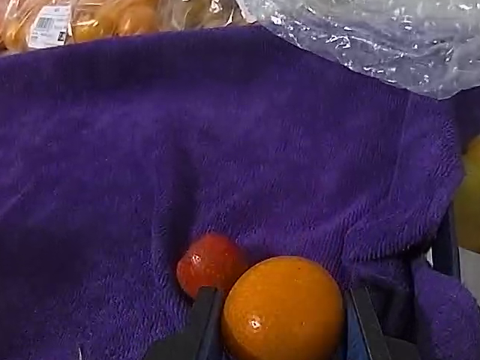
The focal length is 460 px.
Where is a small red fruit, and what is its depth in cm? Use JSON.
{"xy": [211, 262], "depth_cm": 14.3}
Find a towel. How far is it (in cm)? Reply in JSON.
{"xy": [94, 154], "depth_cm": 22.3}
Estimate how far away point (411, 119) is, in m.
0.170
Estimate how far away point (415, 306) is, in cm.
12.9
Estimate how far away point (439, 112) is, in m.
0.161
